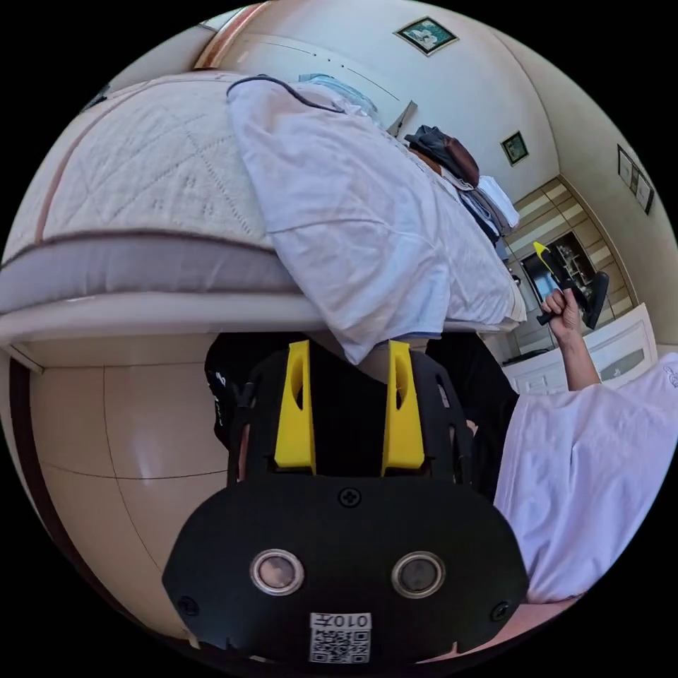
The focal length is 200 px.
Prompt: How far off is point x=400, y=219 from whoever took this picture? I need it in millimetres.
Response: Seen from the camera, point x=400, y=219 lies at a depth of 130 millimetres.

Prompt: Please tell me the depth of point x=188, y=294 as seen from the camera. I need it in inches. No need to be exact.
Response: Looking through the camera, point x=188, y=294 is about 4 inches away.

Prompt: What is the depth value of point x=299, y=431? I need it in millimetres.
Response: The camera sees point x=299, y=431 at a depth of 70 millimetres.

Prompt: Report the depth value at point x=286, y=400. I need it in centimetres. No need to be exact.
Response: The range from the camera to point x=286, y=400 is 8 centimetres.

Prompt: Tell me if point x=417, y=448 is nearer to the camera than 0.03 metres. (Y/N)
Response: N

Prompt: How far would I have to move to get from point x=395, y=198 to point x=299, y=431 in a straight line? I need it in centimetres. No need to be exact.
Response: A string stretched from point x=395, y=198 to point x=299, y=431 would measure 16 centimetres.

